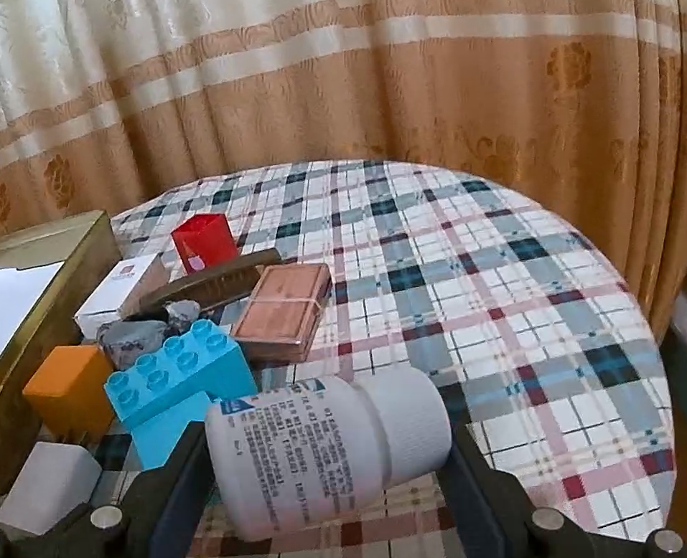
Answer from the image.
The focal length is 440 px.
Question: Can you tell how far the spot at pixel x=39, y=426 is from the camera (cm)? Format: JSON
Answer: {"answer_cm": 21.3}

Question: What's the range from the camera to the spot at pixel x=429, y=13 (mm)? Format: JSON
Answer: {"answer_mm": 521}

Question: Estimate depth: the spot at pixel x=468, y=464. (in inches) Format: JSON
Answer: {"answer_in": 3.5}

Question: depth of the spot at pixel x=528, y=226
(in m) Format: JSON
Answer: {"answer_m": 0.292}

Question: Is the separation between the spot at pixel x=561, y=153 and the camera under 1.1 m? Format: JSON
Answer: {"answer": true}

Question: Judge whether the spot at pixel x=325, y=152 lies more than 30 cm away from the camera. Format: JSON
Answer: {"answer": true}

